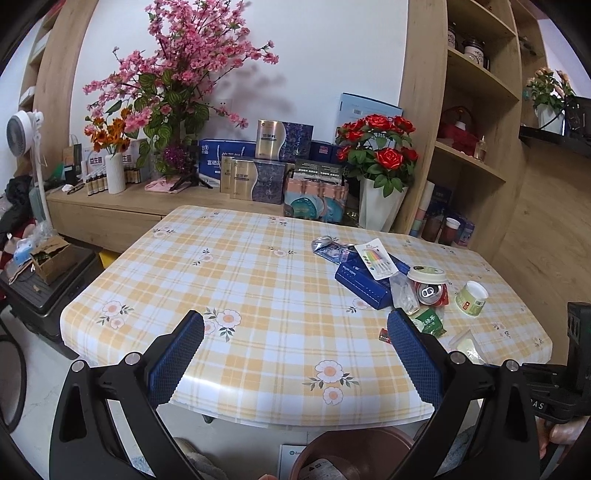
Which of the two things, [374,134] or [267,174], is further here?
[267,174]

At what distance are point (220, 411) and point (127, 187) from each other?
115.7cm

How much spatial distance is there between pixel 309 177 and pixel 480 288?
2.186ft

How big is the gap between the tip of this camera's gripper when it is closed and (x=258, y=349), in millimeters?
205

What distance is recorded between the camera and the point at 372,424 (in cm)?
22.0

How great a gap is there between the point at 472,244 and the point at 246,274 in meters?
0.97

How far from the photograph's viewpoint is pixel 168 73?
0.61 m

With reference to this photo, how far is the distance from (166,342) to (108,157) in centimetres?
113.0

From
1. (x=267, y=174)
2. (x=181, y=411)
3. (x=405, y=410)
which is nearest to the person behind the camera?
(x=405, y=410)

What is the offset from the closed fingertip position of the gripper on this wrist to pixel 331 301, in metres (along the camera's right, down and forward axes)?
(0.070, 0.067, 0.276)

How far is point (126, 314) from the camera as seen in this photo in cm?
28.6

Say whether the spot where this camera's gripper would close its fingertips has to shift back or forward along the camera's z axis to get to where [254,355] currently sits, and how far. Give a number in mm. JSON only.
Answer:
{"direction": "forward", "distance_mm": 154}

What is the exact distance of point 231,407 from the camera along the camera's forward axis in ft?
0.72

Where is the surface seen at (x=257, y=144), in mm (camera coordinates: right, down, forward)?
(-141, -392, 816)

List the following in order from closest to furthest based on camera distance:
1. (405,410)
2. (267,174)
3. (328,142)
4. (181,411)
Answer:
(405,410) → (181,411) → (267,174) → (328,142)

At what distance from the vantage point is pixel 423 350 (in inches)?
2.83

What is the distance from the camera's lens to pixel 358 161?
62.5 cm

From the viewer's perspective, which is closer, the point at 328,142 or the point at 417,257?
the point at 417,257

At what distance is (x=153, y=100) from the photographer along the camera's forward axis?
0.66 m

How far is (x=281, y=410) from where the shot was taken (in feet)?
0.74

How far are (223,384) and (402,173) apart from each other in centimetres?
72.5

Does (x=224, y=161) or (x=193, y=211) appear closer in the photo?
(x=193, y=211)

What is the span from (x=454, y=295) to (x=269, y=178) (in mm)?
739

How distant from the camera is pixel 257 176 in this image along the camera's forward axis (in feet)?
2.76

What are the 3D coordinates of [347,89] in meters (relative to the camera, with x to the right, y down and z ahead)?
(0.240, -0.698, 0.820)

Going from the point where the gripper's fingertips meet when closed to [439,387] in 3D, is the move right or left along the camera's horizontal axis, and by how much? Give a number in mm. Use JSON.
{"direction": "right", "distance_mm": 50}

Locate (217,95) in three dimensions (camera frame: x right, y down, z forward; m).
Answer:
(-0.362, -0.714, 0.864)
